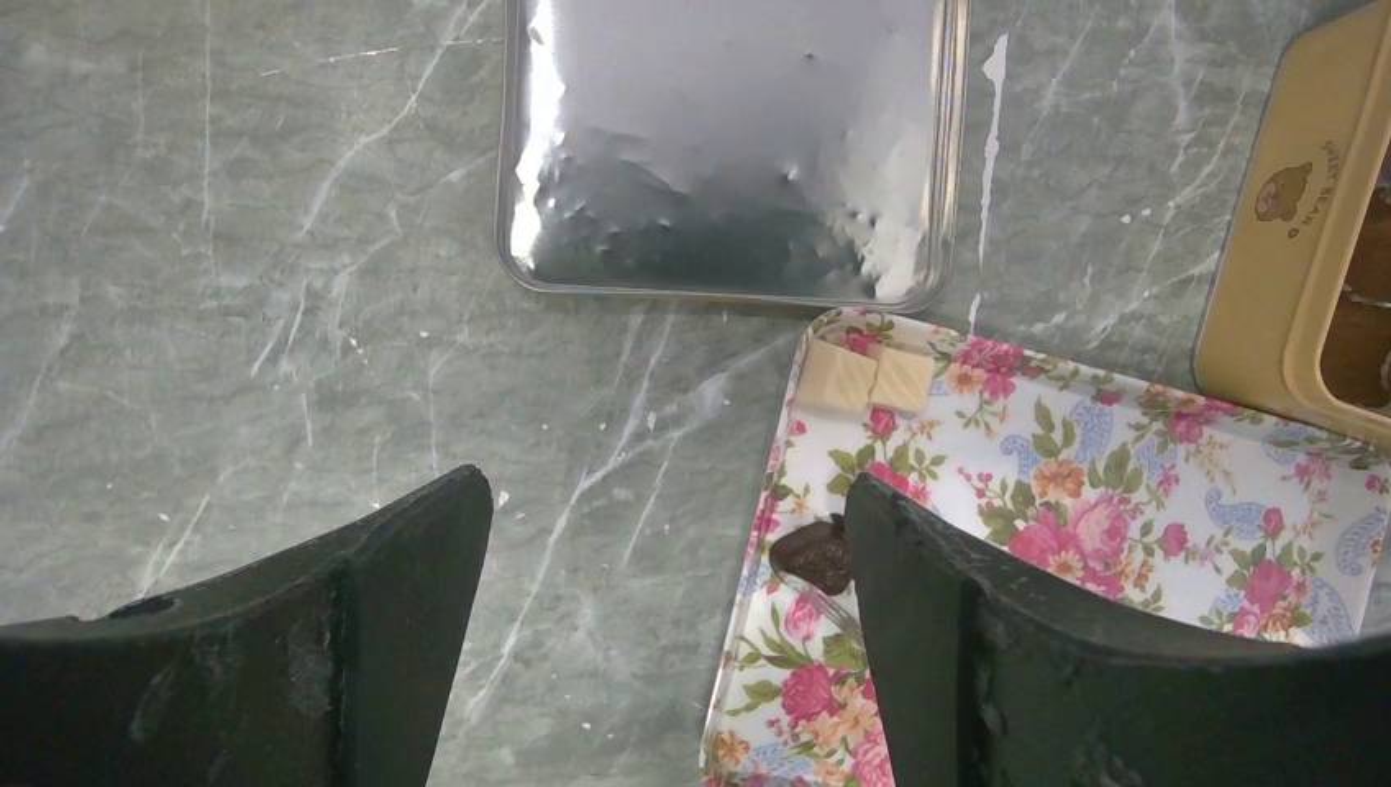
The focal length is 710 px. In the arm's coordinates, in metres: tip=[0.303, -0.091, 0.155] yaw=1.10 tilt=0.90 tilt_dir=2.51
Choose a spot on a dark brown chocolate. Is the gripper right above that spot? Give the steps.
Dark brown chocolate: pixel (809, 553)
Where the gripper would land: (611, 438)
Error right in the picture ~ 0.084 m
Error up in the picture ~ -0.048 m
Picture right, in the arm's axes = (cos(yaw), sin(yaw)) = (cos(1.10), sin(1.10)) = (0.454, 0.891)
Picture up, in the arm's axes = (-sin(yaw), cos(yaw)) = (-0.891, 0.454)
Move = error right * picture right + error up * picture up = 0.084 * (0.454, 0.891) + (-0.048) * (-0.891, 0.454) = (0.081, 0.053) m
New position = tip + move = (0.303, -0.091) + (0.081, 0.053) = (0.384, -0.038) m
Length of the move = sqrt(0.081**2 + 0.053**2) = 0.097 m
Lined up (within 0.02 m)? 0.097 >= 0.02, so no
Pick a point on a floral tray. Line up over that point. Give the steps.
Floral tray: pixel (1199, 507)
Where the gripper would land: (611, 438)
Error right in the picture ~ 0.273 m
Error up in the picture ~ -0.032 m
Picture right, in the arm's axes = (cos(yaw), sin(yaw)) = (cos(1.10), sin(1.10)) = (0.454, 0.891)
Picture up, in the arm's axes = (-sin(yaw), cos(yaw)) = (-0.891, 0.454)
Move = error right * picture right + error up * picture up = 0.273 * (0.454, 0.891) + (-0.032) * (-0.891, 0.454) = (0.152, 0.229) m
New position = tip + move = (0.303, -0.091) + (0.152, 0.229) = (0.455, 0.138) m
Length of the move = sqrt(0.152**2 + 0.229**2) = 0.275 m
Lined up before the move (within 0.02 m)? 0.275 >= 0.02, so no
